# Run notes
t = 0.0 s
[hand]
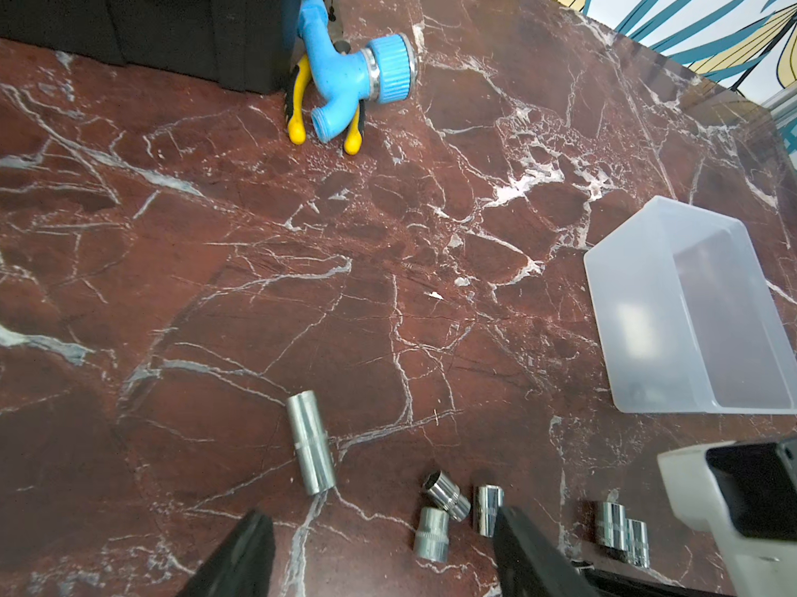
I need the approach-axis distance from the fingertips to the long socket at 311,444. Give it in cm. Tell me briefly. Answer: 7.5 centimetres more.
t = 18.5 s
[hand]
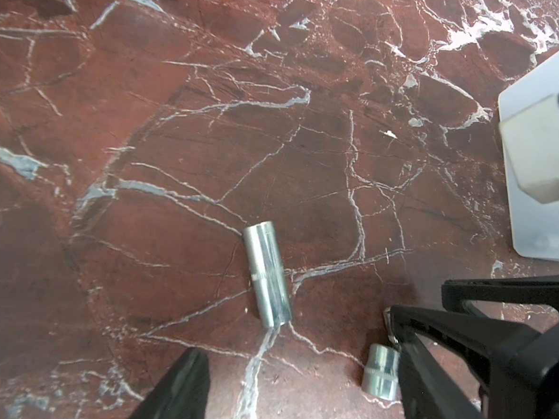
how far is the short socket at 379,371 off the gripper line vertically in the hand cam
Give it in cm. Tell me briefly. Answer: Looks like 7.4 centimetres down.
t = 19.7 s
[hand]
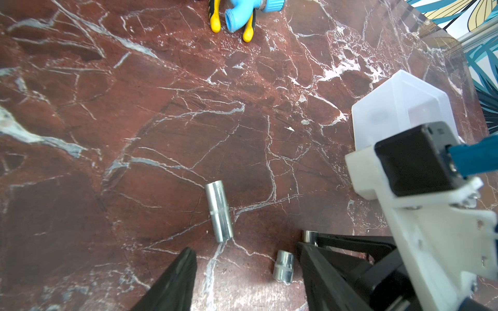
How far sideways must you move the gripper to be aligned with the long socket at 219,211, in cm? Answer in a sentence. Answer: My estimate is 2.5 centimetres to the left.
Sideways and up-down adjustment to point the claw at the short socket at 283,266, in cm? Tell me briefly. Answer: Roughly 3.3 centimetres to the right and 7.2 centimetres down.
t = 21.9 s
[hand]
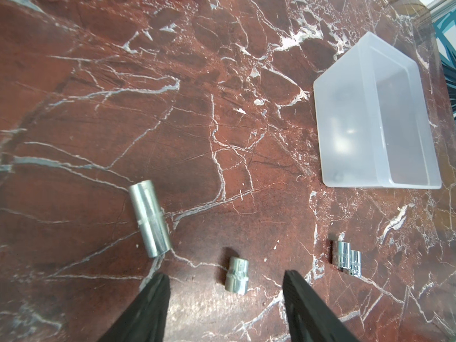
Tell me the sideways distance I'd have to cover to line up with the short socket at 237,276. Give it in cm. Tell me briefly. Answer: About 0.9 centimetres to the right, I think.
